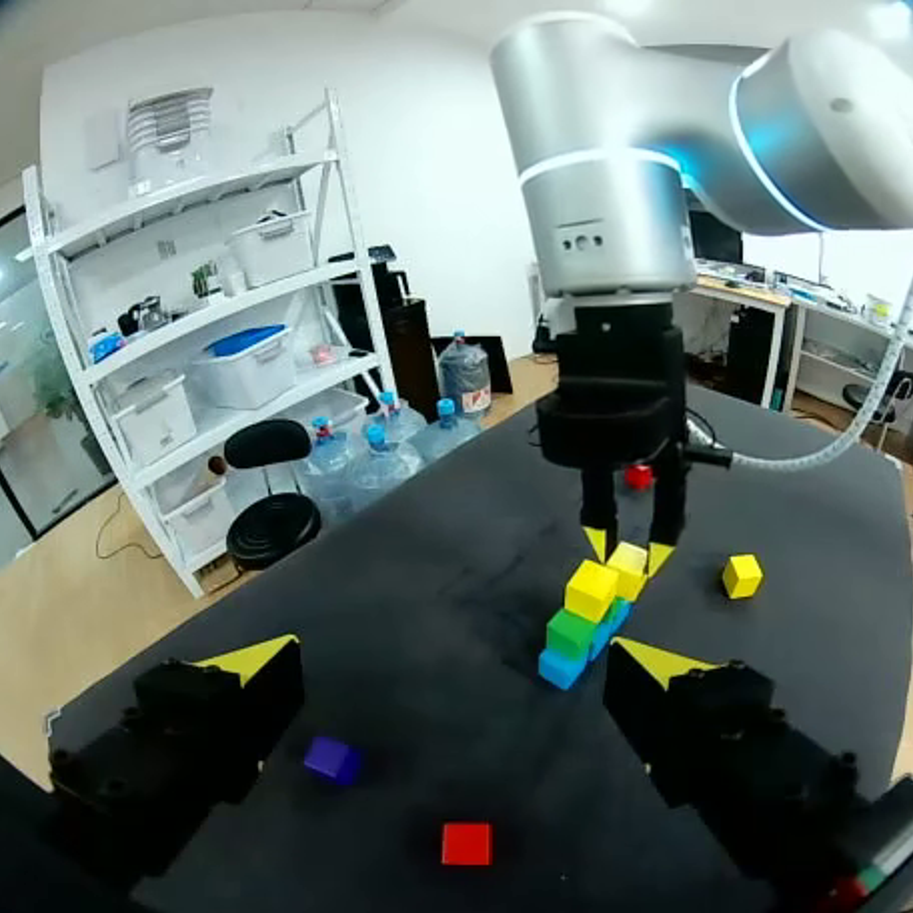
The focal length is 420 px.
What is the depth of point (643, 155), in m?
0.148
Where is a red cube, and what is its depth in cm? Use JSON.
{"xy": [465, 841], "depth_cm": 20.0}
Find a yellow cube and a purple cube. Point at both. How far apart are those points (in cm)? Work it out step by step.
Yellow cube: pixel (589, 591), depth: about 28.5 cm
Purple cube: pixel (333, 759), depth: about 25.5 cm
Difference in the image plane: about 22.4 cm
Depth difference = 28.5 - 25.5 = 3.0 cm
Straight-line distance = sqrt(difference in the image plane^2 + depth difference^2) = sqrt(22.4^2 + 3.0^2) = 22.6 cm
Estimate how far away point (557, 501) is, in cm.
50.6
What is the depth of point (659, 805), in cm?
21.2
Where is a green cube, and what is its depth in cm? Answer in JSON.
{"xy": [573, 631], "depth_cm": 29.1}
